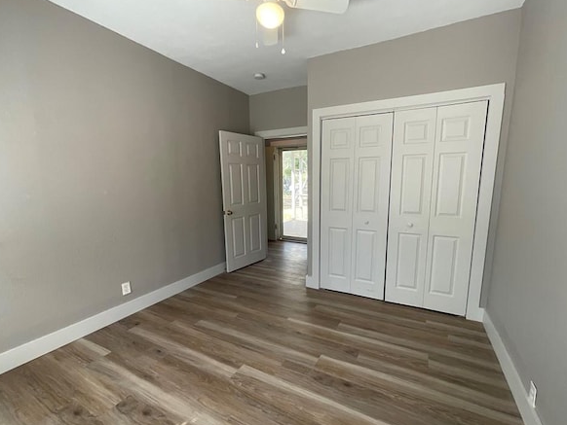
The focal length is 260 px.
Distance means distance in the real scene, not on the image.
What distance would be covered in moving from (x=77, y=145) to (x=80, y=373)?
1.74 metres

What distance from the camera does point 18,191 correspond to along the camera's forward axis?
1.88 m

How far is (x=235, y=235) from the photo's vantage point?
3.76 meters

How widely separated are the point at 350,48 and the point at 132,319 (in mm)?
3423

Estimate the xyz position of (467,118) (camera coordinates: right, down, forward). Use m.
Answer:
(1.60, -0.82, 2.21)

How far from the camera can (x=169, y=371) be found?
1813mm

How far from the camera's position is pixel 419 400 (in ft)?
4.94

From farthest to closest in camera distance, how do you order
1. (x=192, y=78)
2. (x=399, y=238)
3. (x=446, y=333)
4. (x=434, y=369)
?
(x=192, y=78)
(x=399, y=238)
(x=446, y=333)
(x=434, y=369)

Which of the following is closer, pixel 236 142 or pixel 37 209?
pixel 37 209

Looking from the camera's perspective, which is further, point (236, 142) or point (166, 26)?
point (236, 142)

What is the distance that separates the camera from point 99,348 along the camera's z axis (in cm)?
209

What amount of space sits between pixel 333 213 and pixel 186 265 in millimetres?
1909

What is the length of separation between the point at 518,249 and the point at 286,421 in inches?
71.8

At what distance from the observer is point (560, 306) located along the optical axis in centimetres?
113

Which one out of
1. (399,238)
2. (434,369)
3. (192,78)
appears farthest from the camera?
(192,78)

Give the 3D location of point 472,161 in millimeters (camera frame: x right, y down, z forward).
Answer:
(1662, -441, 2211)

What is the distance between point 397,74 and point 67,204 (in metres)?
3.09

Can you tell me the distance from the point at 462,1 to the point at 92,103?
3.03 m

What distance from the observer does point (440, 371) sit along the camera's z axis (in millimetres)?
1732

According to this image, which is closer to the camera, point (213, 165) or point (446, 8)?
point (446, 8)

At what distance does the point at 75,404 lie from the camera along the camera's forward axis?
5.14 feet

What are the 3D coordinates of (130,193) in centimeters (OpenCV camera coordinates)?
(-149, -19, 257)

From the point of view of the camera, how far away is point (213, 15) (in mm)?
2089
